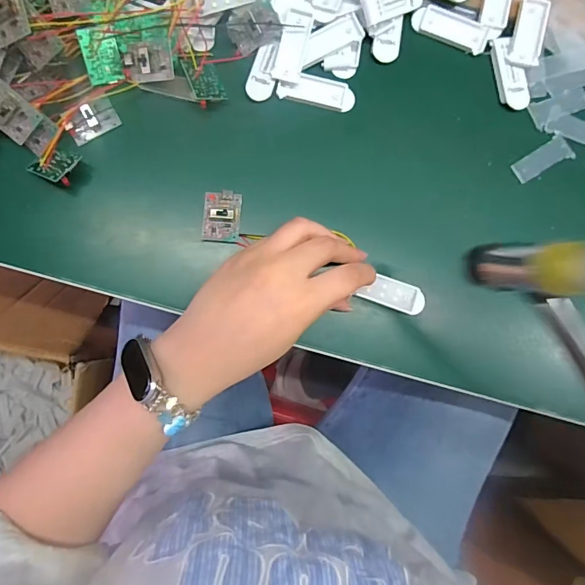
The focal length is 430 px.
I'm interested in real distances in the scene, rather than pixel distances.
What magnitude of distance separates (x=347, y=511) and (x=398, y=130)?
11.89 inches

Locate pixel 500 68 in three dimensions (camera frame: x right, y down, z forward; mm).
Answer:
(156, -172, 331)

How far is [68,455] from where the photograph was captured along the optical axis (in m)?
0.262

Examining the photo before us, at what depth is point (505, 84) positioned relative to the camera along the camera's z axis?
13.06 inches

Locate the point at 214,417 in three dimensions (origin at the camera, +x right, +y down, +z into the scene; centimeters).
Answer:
(-8.9, 13.7, 47.5)

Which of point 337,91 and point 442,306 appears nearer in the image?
point 337,91

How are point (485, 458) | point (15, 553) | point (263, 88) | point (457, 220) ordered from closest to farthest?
point (15, 553) < point (263, 88) < point (457, 220) < point (485, 458)

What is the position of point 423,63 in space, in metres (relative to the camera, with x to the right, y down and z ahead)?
(0.098, -0.175, 0.325)

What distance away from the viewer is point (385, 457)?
0.476 meters

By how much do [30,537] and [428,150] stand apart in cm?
37.1

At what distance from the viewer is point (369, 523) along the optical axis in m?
0.367

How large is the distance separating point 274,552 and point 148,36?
1.094ft

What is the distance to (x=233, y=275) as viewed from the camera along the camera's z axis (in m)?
0.272

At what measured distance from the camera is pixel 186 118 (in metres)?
0.300

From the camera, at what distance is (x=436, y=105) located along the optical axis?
1.075 feet

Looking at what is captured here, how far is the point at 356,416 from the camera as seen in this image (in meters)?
0.506

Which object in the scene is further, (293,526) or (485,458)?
(485,458)

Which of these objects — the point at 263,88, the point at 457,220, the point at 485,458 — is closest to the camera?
the point at 263,88

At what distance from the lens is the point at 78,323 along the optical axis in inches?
21.34

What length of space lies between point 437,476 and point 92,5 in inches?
20.14

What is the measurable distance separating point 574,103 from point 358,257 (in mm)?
214

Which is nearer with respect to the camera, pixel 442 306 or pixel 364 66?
pixel 364 66

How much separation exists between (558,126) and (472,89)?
2.82 inches
